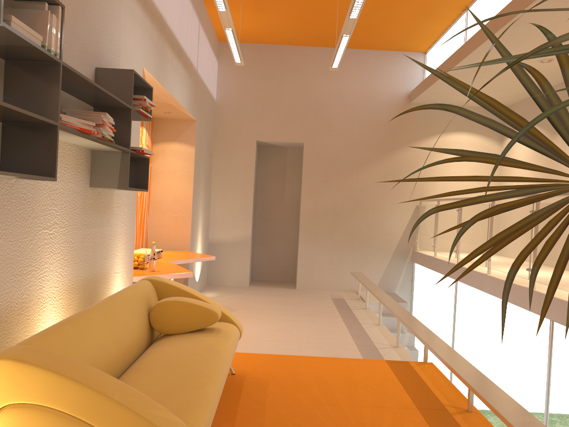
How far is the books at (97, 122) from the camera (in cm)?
280.9
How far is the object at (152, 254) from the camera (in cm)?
476.9
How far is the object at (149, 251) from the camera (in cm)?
580.1
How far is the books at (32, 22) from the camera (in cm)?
207.1
